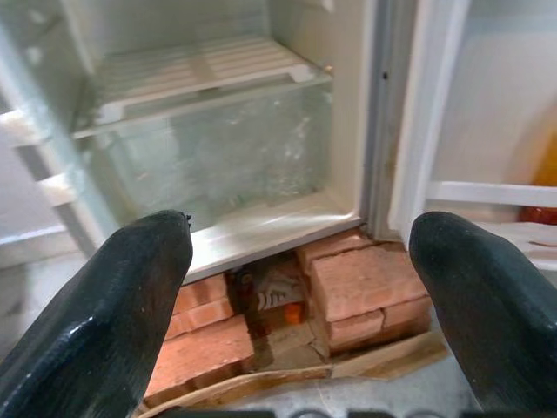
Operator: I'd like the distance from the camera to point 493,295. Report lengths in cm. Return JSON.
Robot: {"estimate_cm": 6.7}
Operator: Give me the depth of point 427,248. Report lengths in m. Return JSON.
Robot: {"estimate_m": 0.092}
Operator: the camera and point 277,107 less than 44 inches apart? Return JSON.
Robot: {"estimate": true}
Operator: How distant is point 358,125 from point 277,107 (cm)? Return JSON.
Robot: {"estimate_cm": 12.5}
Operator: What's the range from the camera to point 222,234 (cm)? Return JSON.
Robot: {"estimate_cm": 61.7}
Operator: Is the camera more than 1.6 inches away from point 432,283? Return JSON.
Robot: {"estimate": true}
